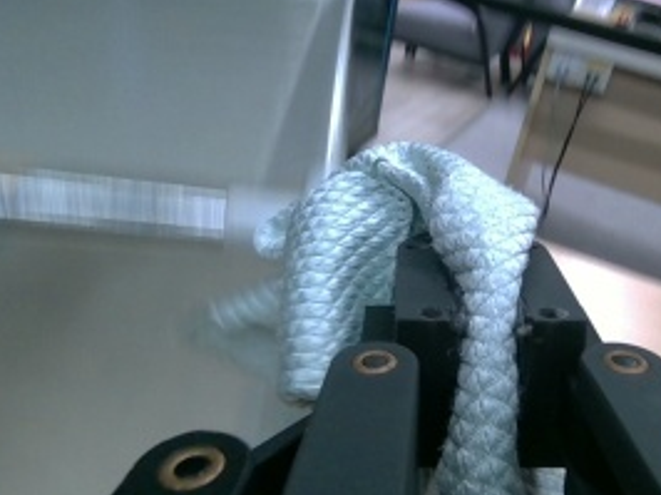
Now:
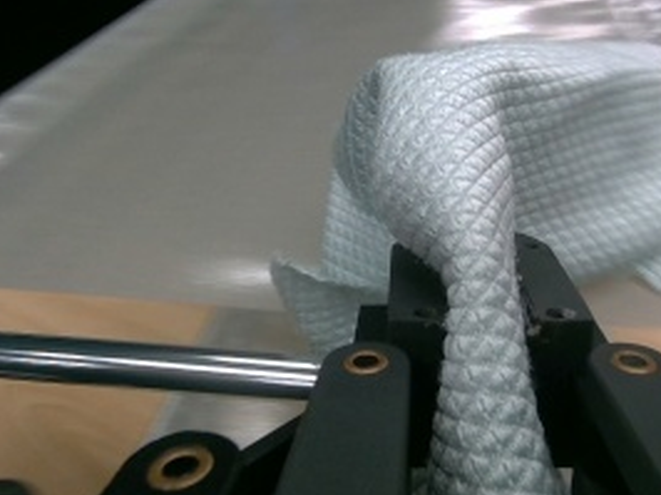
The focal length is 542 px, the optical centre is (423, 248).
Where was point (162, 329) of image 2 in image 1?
out of view
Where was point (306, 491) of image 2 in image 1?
on the gripper
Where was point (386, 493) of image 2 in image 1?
on the gripper
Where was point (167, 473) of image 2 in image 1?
on the gripper
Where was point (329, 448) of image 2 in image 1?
on the gripper
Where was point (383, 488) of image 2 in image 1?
on the gripper
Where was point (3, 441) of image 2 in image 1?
out of view
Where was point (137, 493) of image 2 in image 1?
on the gripper
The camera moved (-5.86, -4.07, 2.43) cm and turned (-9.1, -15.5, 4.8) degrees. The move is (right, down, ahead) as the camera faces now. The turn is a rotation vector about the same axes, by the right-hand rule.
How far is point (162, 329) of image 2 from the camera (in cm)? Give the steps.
Match in image 1: out of view, so can't triangulate
Estimated depth ~ 37.3 cm
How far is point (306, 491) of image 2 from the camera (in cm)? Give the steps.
Match in image 1: it moves with the camera, so can't triangulate
Estimated depth ~ 5.1 cm
